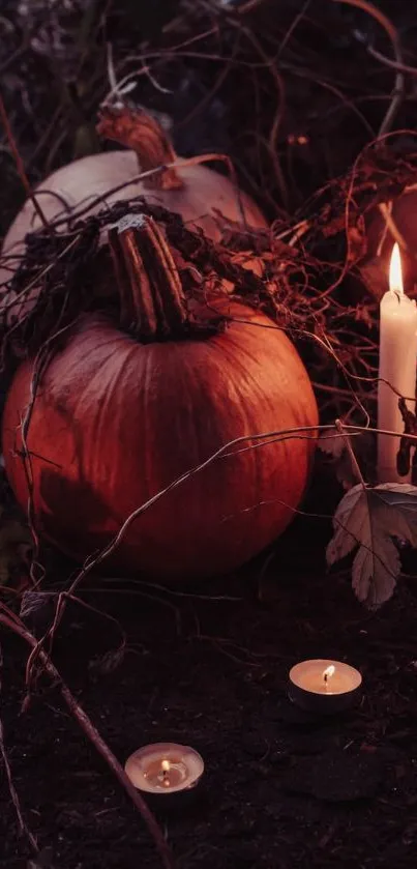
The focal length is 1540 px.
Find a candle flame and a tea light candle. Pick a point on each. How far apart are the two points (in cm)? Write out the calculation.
Candle flame: pixel (395, 271), depth ≈ 93.8 cm
Tea light candle: pixel (165, 769), depth ≈ 75.3 cm
Gap across the image ≈ 29.5 cm
Depth gap = 93.8 − 75.3 = 18.5 cm
Distance = √(gap across the image² + depth gap²) = √(29.5² + 18.5²) = 34.8 cm
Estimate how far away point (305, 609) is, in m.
0.918
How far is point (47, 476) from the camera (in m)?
0.916
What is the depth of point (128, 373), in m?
0.894
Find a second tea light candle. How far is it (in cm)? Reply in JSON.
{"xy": [324, 686], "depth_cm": 81.8}
